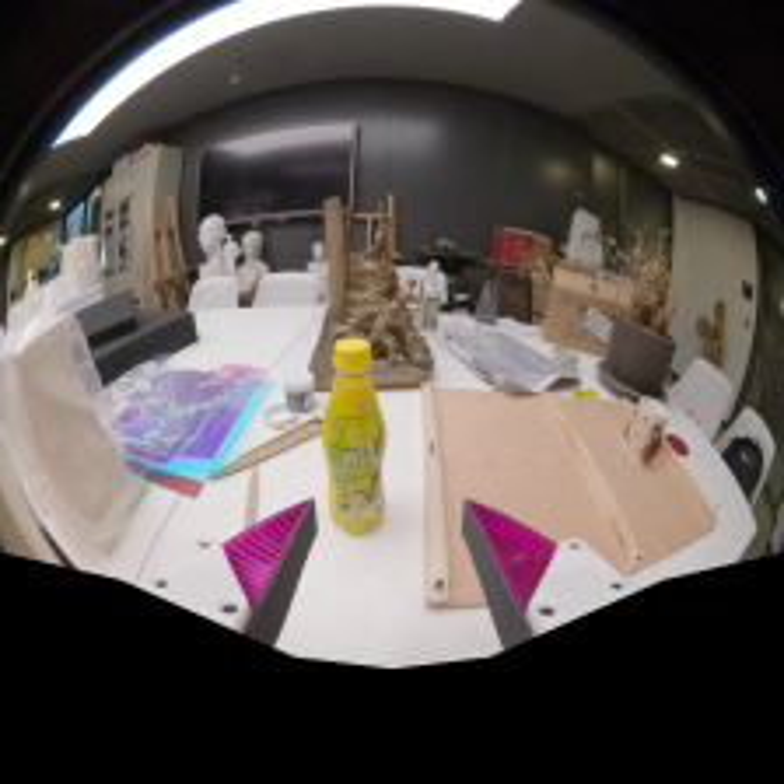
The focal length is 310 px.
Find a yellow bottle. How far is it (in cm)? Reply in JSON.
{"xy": [351, 442], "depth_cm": 26.4}
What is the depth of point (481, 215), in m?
2.24
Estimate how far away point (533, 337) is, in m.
1.04
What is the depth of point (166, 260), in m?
1.94
